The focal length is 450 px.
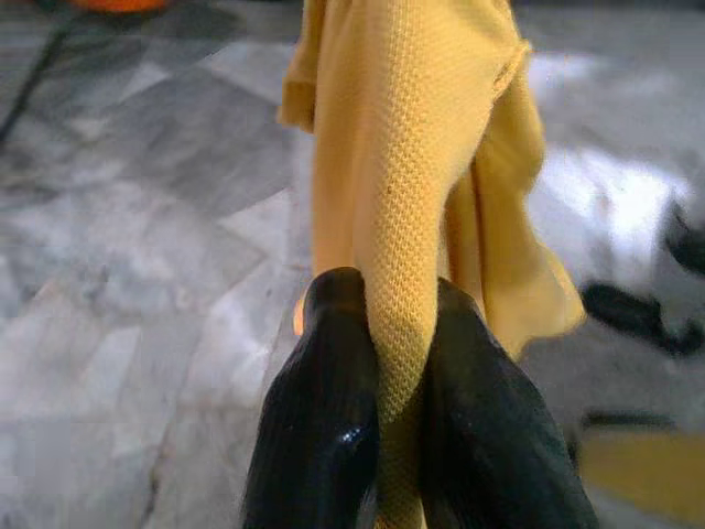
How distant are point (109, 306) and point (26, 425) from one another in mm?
251

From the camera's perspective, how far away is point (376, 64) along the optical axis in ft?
0.24

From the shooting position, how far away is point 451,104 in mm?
72

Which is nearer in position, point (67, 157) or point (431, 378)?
point (431, 378)

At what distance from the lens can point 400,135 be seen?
0.07 metres

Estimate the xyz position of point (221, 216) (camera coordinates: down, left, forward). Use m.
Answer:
(-0.092, 0.265, 0.893)

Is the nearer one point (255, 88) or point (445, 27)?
point (445, 27)

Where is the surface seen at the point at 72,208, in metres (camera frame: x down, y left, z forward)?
(-0.115, 0.605, 0.953)

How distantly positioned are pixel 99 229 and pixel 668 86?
1185 mm

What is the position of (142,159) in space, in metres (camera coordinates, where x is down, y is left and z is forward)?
(-0.224, 0.460, 0.966)

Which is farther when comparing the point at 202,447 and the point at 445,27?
the point at 202,447

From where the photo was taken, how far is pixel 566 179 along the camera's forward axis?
0.84 meters

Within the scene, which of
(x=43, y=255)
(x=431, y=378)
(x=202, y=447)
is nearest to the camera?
(x=431, y=378)

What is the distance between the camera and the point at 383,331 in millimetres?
65

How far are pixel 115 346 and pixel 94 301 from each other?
4.25 inches

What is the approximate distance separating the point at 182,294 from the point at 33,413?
0.34m

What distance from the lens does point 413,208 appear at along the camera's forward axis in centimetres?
6.6

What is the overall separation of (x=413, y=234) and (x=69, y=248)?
1043 millimetres

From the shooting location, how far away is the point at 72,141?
40.17 inches

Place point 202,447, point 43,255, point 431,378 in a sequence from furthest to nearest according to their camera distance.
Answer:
point 43,255 → point 202,447 → point 431,378

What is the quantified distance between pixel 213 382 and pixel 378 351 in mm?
791

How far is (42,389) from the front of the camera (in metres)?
0.83

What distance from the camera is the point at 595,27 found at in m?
0.95
